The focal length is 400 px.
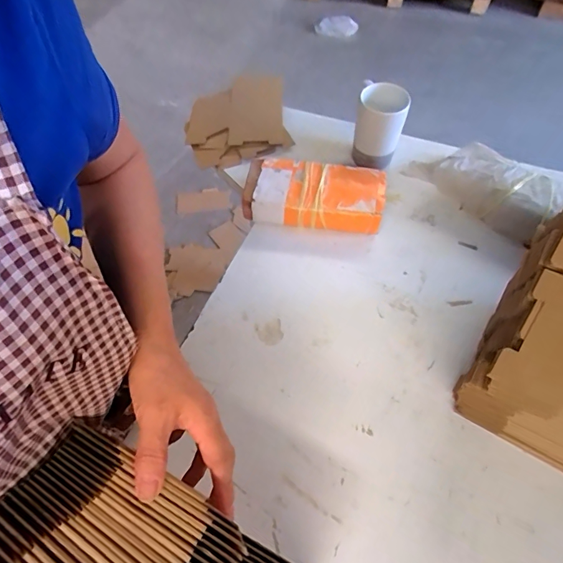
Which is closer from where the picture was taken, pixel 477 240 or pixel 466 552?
pixel 466 552

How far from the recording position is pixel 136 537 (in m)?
0.290

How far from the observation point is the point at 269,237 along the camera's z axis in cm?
68.5

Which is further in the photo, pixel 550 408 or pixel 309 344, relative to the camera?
pixel 309 344

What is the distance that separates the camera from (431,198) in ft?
2.445

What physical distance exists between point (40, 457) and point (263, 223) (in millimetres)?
466

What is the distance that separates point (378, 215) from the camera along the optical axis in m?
0.650

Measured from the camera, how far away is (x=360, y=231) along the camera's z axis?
2.265 ft

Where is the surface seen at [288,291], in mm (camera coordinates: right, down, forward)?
(10, 16, 628)

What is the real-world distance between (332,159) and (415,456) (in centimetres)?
54.5

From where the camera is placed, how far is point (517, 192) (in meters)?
0.665

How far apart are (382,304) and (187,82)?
6.339ft

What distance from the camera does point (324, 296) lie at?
626 mm

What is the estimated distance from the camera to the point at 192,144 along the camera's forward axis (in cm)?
80.4

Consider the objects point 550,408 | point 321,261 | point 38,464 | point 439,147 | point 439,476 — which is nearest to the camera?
point 38,464

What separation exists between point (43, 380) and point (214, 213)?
1521 mm

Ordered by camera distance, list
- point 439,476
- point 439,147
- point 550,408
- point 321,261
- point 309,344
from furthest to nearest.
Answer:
point 439,147 > point 321,261 > point 309,344 > point 439,476 > point 550,408

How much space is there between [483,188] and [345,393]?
1.431ft

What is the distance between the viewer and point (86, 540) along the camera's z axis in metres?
0.289

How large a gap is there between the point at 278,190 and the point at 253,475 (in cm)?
43.2

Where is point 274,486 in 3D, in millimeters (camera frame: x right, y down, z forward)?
(-8, 250, 488)

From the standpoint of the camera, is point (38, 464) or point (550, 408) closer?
point (38, 464)

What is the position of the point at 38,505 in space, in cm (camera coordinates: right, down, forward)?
(-18.4, 16.9, 30.2)
